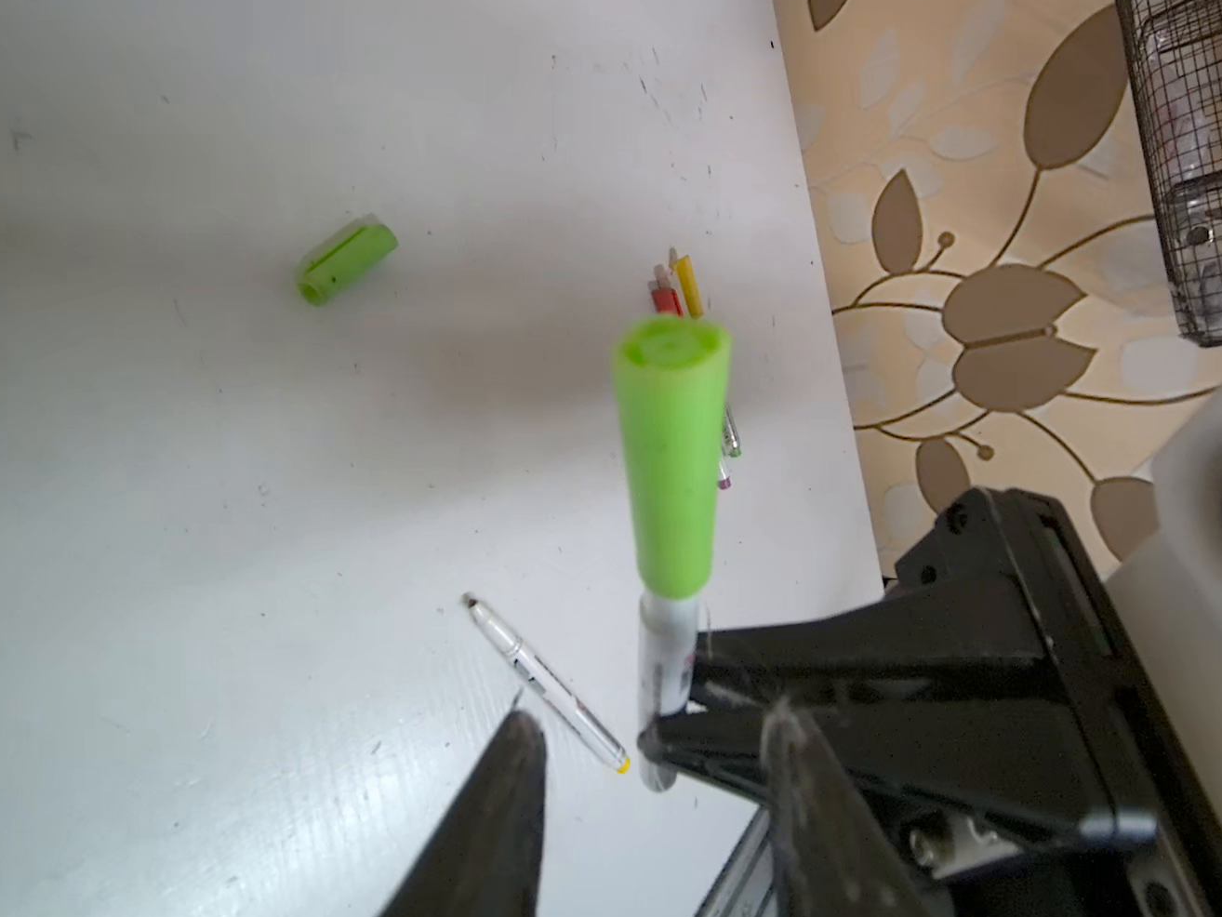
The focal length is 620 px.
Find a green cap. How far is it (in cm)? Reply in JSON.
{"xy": [355, 248], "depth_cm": 23.4}
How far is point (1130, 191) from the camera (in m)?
0.595
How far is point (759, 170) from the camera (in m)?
0.588
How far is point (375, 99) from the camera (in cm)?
26.2
